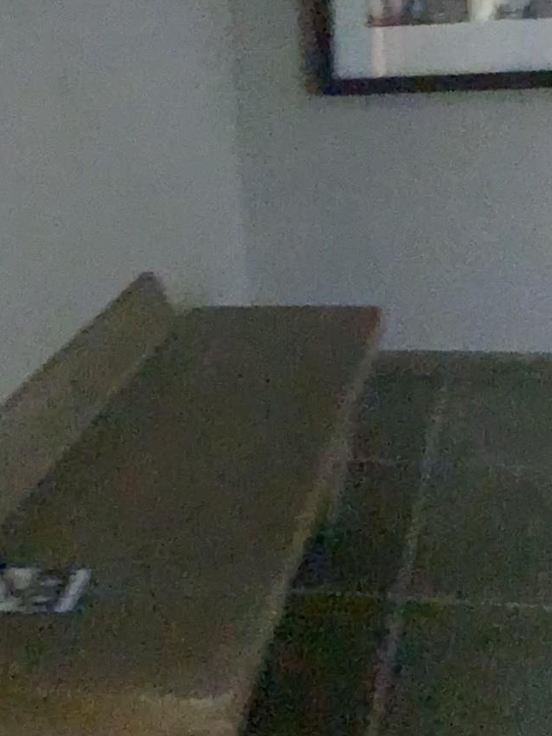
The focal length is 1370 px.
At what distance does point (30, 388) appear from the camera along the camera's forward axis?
2.66m

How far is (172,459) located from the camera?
8.29 ft

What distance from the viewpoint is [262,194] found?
412 cm

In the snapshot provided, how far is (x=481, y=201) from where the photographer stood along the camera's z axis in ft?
13.2

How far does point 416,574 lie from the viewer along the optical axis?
9.98 ft

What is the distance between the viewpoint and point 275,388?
9.41ft

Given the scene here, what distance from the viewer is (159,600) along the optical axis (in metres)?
2.03

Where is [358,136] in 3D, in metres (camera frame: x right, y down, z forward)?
(0.25, -0.68, 4.02)

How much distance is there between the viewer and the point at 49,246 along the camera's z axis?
2.79m

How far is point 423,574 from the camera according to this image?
9.97 feet
